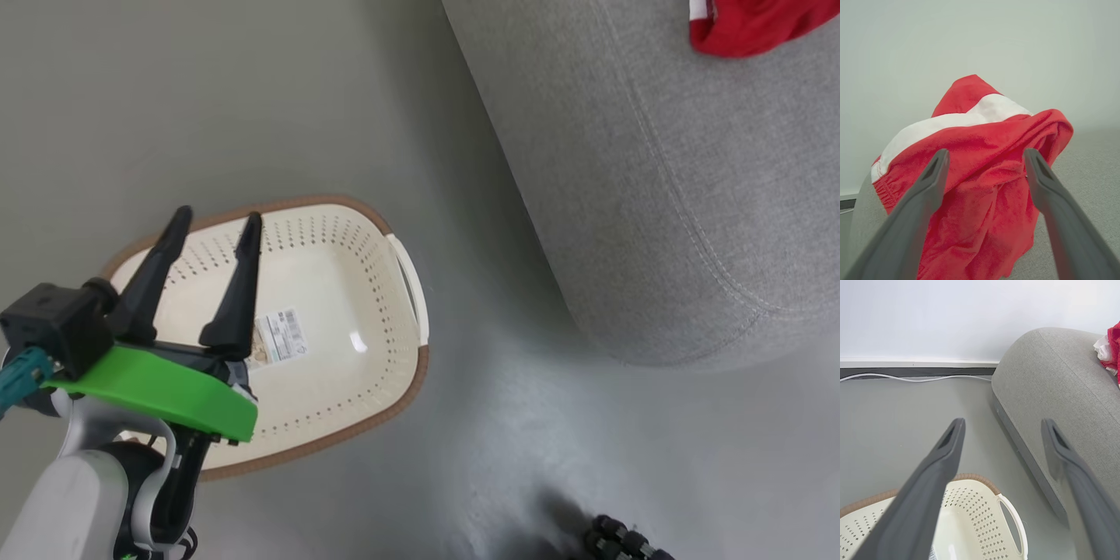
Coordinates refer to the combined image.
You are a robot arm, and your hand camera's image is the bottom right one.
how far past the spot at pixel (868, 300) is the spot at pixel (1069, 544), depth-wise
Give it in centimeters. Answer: Measured from the camera, the spot at pixel (1069, 544) sits behind the spot at pixel (868, 300) by 7.1 cm.
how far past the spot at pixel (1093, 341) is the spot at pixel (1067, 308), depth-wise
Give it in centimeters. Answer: Measured from the camera, the spot at pixel (1067, 308) sits behind the spot at pixel (1093, 341) by 15.7 cm.
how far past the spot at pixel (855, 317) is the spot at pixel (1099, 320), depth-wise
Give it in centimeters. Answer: Measured from the camera, the spot at pixel (1099, 320) sits behind the spot at pixel (855, 317) by 29.6 cm.
